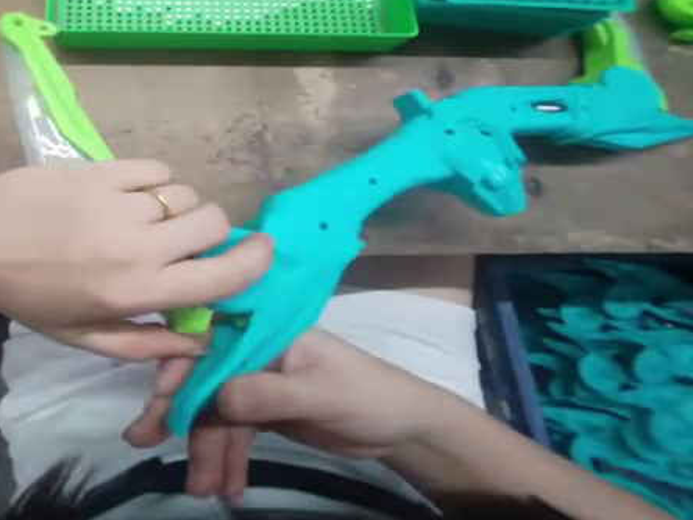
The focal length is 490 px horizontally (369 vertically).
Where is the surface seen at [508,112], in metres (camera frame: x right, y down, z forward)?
(0.094, -0.116, 0.330)

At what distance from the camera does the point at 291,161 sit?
1.100ft

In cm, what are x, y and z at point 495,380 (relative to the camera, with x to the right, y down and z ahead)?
(12.3, 13.9, 63.1)

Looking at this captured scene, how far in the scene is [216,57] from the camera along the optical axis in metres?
0.31

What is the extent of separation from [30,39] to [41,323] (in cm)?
15.8

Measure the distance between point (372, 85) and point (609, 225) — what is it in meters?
0.20

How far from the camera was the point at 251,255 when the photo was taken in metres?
0.19

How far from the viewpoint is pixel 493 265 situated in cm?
60.3

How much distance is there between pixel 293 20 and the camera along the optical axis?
1.057 feet

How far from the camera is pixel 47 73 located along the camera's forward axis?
16.8 cm

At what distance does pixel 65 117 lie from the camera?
176 millimetres

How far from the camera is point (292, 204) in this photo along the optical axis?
240 mm

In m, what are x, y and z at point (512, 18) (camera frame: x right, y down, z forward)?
(0.112, -0.208, 0.350)

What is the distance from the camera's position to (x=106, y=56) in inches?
10.85
